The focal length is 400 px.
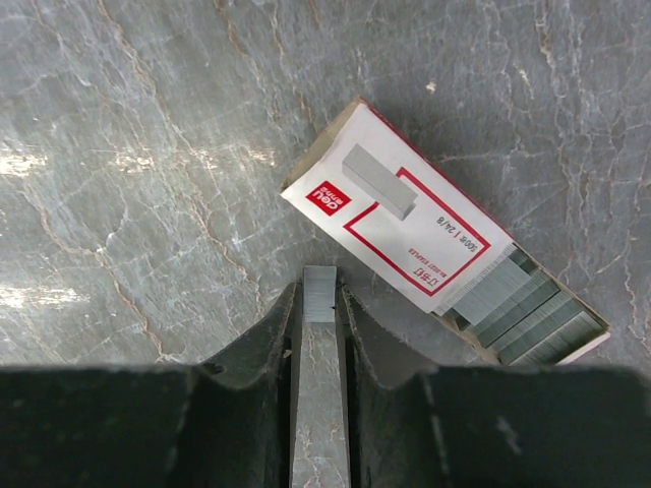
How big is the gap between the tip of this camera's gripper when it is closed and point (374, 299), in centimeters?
2.2

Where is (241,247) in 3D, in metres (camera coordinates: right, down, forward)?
(-0.030, 0.001, 0.146)

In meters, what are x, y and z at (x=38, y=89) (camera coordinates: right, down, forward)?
(-0.091, -0.049, 0.125)

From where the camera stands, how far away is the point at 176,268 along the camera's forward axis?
151 mm

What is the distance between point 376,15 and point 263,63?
0.036m

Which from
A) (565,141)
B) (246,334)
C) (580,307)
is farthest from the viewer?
(580,307)

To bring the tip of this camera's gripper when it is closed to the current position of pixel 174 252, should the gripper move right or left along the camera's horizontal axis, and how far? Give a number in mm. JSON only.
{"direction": "left", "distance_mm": 53}

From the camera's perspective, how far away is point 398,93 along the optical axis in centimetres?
12.2

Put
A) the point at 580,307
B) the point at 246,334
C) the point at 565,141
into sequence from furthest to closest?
1. the point at 580,307
2. the point at 565,141
3. the point at 246,334

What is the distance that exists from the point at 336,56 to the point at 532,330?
123 millimetres

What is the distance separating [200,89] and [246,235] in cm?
5.1

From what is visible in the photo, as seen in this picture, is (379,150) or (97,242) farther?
(97,242)

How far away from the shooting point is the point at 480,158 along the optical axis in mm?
129

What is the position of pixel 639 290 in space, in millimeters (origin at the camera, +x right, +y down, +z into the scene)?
(118, 17, 148)

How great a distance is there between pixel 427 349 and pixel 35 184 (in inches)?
6.29

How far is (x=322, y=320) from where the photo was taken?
0.513ft

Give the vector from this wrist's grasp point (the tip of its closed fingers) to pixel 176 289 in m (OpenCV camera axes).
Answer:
(-0.055, -0.001, 0.006)

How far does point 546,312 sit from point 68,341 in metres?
0.196

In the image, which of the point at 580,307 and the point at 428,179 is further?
the point at 580,307

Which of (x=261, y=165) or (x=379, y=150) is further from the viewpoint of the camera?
(x=261, y=165)

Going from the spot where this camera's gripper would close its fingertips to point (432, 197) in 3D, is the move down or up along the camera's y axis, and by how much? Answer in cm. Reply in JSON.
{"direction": "up", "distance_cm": 3.2}

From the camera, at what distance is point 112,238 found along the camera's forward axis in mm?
147

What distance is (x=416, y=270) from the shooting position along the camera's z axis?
13.1cm

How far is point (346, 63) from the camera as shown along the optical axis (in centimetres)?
11.9

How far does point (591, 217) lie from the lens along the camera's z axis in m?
0.136

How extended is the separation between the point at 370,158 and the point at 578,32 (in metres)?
0.070

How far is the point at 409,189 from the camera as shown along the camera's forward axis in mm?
116
